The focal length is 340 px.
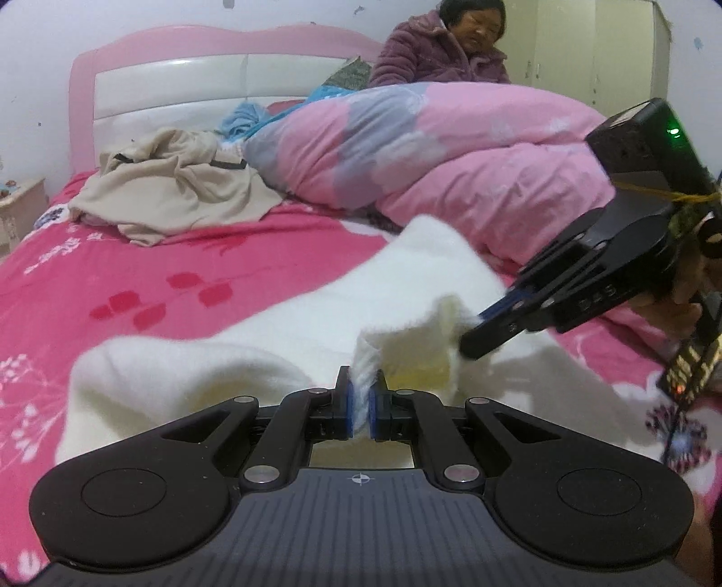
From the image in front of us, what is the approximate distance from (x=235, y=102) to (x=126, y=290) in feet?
3.353

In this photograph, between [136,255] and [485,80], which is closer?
[136,255]

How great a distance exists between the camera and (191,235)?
0.479 metres

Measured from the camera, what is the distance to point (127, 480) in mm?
49

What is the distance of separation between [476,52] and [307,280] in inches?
32.90

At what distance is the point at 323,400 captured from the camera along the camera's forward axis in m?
0.099

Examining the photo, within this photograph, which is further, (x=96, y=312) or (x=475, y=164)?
(x=475, y=164)

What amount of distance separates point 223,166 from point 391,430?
2.107ft

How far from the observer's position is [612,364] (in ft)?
1.005

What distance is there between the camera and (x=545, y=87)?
1.308 m

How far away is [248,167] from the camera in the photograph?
619mm

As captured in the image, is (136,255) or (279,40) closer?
(136,255)

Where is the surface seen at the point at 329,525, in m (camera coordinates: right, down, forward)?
(-0.005, 0.039, 0.048)

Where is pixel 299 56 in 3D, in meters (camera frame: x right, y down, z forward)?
(-0.248, -0.957, 1.087)

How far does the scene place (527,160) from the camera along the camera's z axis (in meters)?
0.373

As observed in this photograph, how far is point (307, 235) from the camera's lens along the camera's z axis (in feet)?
1.705

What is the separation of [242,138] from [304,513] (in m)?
0.790
